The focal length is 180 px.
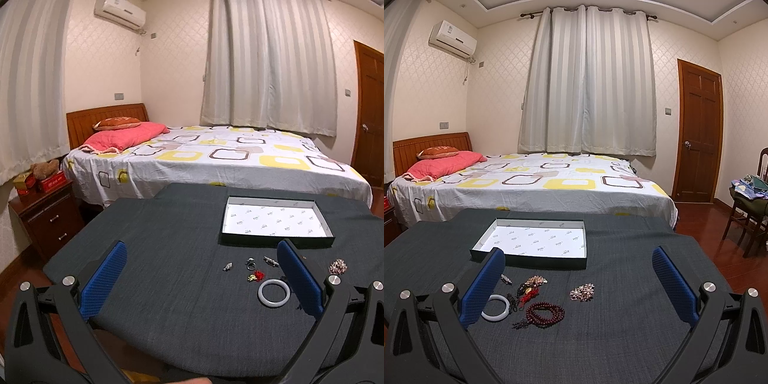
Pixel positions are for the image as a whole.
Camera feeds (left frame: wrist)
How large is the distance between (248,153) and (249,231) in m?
0.631

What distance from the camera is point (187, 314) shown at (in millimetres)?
289

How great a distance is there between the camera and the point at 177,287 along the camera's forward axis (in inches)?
13.72

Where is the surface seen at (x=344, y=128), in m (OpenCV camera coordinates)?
(1.901, -0.804, 1.569)

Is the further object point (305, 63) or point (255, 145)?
point (305, 63)

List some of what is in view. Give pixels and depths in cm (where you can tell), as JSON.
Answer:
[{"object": "silver clip", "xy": [271, 262], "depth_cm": 37.7}, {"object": "dark grey table", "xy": [158, 236], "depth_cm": 51.1}, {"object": "silver brooch", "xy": [227, 266], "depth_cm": 38.4}, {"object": "wooden nightstand", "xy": [50, 215], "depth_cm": 88.6}, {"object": "red charm", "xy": [257, 275], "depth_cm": 35.0}, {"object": "white bangle", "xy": [274, 293]}]

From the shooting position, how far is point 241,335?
0.237 meters

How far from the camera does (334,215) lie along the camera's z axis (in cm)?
50.9

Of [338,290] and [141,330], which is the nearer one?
[338,290]

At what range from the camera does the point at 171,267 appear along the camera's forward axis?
40.1 centimetres

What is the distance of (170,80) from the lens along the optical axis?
205.5 centimetres

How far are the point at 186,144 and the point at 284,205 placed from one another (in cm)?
88.5

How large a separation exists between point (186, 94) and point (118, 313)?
233.7 centimetres

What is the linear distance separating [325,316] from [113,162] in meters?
1.152

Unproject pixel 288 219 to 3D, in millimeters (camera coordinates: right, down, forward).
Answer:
(312, 90, 525)

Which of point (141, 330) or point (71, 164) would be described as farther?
point (71, 164)

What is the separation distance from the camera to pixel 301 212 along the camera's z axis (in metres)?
0.545

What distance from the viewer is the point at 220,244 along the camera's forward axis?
463mm
